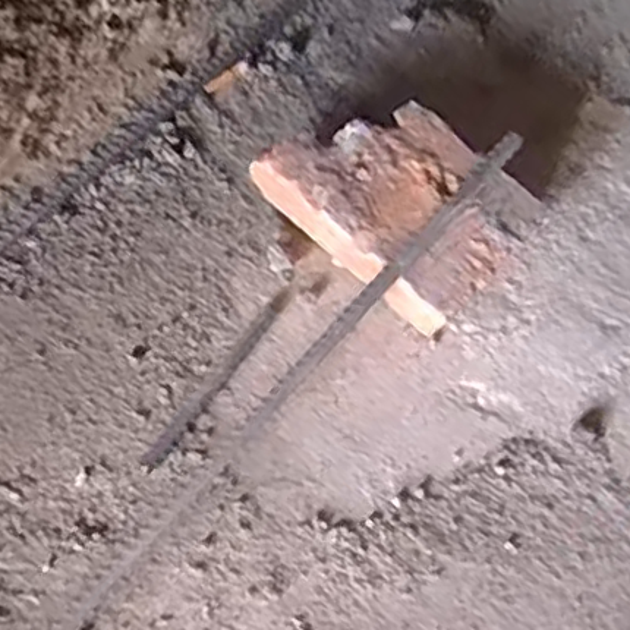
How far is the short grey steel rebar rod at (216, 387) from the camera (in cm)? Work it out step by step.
Edges: (294, 285), (145, 466)
True span ≈ 13.7 cm
Apparent span = √((294 - 145)² + (466 - 285)²) = 234 px
Focal length ≈ 830 px
Depth = focal length · true span / apparent span = 830 · 13.7 / 234 = 48.6 cm
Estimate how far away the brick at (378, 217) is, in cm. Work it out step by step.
Edges: (276, 144), (466, 301)
True span ≈ 15.1 cm
Apparent span = √((466 - 276)² + (301 - 144)²) = 246 px
Depth = focal length · true span / apparent span = 830 · 15.1 / 246 = 50.9 cm
